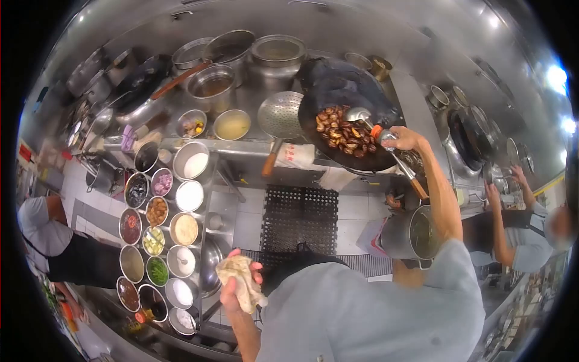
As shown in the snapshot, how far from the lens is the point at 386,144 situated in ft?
1.599

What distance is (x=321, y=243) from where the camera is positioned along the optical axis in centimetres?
134.9

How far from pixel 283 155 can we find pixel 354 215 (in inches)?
37.29

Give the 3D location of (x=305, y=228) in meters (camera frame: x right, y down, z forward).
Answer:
(0.054, 0.390, 1.372)

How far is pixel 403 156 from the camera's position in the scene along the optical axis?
47.6 cm

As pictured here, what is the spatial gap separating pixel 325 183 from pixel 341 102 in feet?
1.289

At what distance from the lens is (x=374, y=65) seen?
99.7 cm

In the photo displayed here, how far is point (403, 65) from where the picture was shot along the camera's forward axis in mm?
1507

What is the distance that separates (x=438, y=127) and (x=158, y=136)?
1635 mm

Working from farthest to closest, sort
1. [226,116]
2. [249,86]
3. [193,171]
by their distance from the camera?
1. [249,86]
2. [226,116]
3. [193,171]

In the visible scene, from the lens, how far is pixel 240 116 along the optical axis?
2.600ft

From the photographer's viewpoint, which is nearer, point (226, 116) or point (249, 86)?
point (226, 116)

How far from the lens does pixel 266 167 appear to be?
0.653m

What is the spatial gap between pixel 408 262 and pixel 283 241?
3.356ft

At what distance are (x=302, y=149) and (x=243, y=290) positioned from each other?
57.3 centimetres

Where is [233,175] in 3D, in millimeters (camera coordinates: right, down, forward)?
(-367, -11, 1006)

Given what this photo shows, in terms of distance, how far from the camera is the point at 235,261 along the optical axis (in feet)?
1.054

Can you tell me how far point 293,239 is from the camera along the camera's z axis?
4.363 feet

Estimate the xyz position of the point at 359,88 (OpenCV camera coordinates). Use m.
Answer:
(0.284, -0.418, 0.765)

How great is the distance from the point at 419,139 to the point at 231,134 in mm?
772

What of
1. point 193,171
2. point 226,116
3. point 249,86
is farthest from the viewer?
point 249,86
